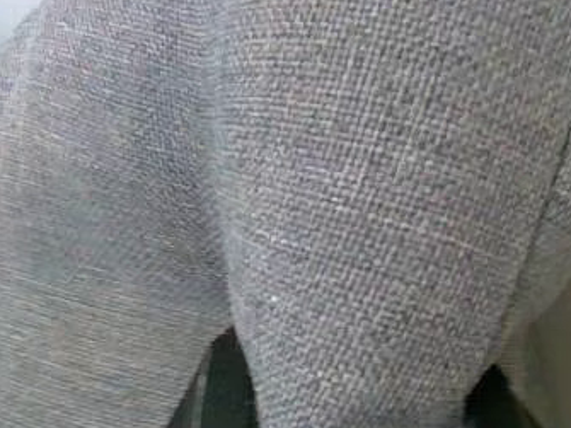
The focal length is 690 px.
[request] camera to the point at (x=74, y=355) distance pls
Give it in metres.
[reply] 0.115
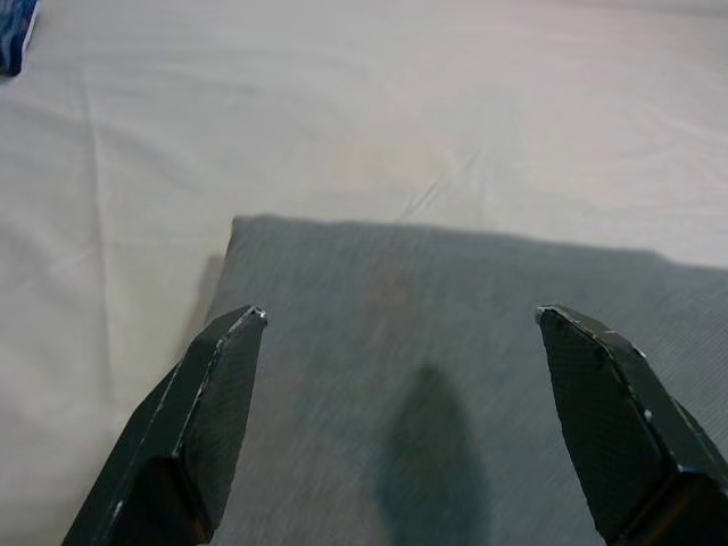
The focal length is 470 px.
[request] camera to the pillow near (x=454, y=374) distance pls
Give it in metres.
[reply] 0.134
